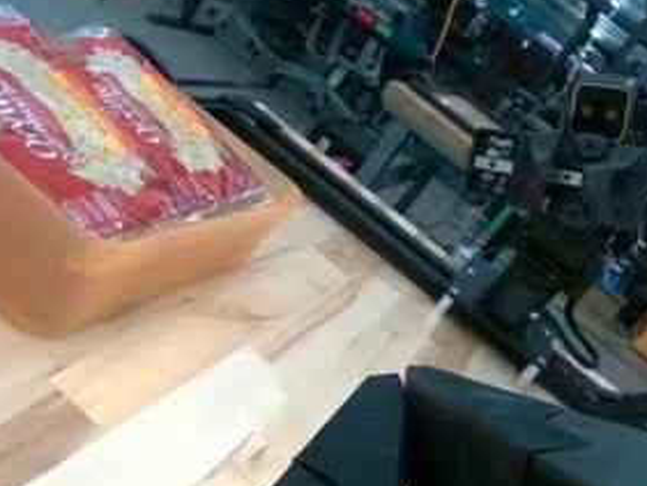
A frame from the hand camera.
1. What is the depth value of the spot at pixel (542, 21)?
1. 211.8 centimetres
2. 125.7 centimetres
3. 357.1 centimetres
3
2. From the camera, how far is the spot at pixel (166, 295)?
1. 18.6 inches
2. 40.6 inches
1
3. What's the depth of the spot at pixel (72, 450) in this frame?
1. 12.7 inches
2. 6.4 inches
1
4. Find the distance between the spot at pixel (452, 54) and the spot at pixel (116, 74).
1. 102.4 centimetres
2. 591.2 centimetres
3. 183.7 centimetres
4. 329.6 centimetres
4
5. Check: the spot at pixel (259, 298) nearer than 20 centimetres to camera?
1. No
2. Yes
1
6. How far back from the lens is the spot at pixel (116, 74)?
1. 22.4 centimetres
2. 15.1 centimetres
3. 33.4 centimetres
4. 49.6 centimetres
4
